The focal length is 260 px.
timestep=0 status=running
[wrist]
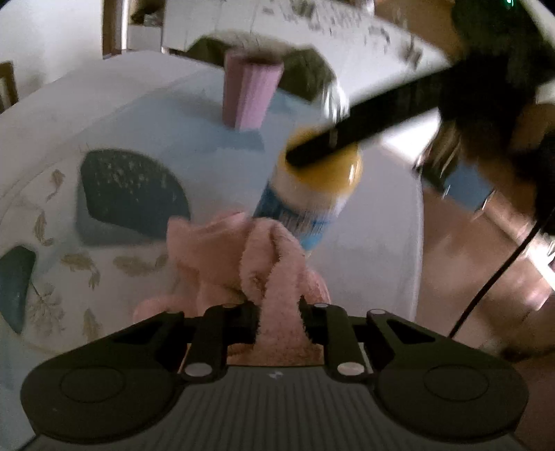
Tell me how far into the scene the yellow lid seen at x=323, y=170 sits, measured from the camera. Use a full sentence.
The yellow lid seen at x=323, y=170 sits 160 millimeters from the camera.
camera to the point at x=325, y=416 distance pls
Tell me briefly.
The point at x=325, y=416 sits 44 millimeters from the camera.
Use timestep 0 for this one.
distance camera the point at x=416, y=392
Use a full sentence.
Seen from the camera, the point at x=416, y=392 lies at a depth of 47 millimeters.
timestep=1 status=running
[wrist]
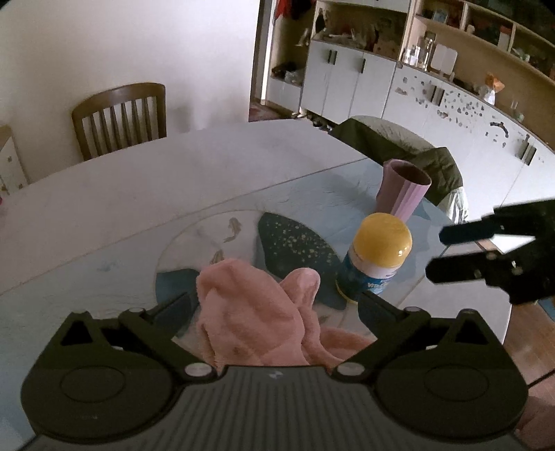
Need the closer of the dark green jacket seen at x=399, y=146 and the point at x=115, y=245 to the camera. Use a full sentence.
Checking the dark green jacket seen at x=399, y=146 against the point at x=115, y=245, the one with less depth is the point at x=115, y=245.
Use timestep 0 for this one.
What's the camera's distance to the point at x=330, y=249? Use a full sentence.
From the lens, the point at x=330, y=249 is about 263 millimeters away.
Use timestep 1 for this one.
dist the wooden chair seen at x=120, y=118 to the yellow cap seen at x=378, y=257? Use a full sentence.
Measured point to point, the wooden chair seen at x=120, y=118 and the yellow cap seen at x=378, y=257 are 1230 millimeters apart.
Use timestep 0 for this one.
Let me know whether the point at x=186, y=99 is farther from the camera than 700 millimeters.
No.
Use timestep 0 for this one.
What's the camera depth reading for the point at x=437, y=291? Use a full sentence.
The point at x=437, y=291 lies at roughly 1297 millimeters from the camera.
